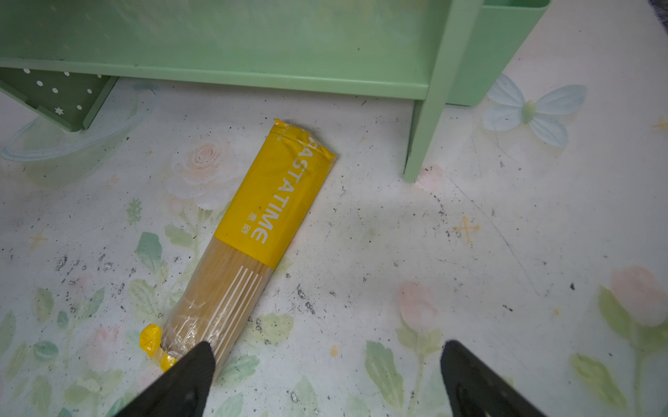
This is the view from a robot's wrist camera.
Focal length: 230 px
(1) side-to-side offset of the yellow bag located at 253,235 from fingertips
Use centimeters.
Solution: left 7.1
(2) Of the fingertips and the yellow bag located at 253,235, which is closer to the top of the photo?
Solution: the yellow bag located at 253,235
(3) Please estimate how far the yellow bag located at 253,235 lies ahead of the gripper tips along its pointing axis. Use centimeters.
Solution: 14.1
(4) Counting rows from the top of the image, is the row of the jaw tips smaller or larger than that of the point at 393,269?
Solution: larger
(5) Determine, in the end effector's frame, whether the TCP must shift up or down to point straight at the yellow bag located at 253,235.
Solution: down
